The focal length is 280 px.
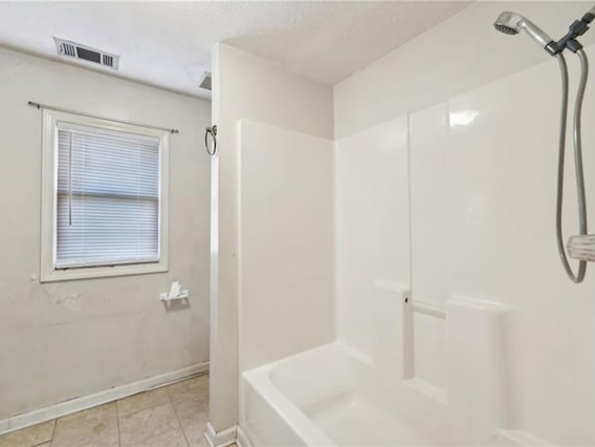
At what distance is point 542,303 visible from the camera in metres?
1.13

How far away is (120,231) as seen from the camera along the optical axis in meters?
2.30

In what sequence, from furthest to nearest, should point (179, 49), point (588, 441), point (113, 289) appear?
point (113, 289) → point (179, 49) → point (588, 441)

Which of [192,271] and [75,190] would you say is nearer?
[75,190]

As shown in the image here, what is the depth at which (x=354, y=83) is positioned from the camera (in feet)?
6.86

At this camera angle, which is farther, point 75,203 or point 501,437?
point 75,203

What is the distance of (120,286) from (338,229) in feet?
5.80

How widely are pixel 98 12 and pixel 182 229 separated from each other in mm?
1532

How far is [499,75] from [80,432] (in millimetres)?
3172

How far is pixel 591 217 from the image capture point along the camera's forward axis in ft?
3.31

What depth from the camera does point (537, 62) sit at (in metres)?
1.18

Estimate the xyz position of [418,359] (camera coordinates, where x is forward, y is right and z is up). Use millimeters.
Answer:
(1592, 702, -784)

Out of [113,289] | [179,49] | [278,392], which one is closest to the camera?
[278,392]

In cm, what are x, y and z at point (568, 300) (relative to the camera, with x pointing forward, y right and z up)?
(107, 107, -31)

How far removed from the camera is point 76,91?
210 cm

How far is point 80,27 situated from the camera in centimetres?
167

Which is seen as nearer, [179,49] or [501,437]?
[501,437]

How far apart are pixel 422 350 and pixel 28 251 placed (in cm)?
259

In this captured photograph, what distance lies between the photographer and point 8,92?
1.90 metres

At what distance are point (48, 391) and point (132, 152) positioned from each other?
1.81 metres

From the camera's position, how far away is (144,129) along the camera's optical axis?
2.36 metres

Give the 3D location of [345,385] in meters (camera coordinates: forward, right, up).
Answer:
(1.92, 0.33, -1.11)

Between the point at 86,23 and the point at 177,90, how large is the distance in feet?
2.77
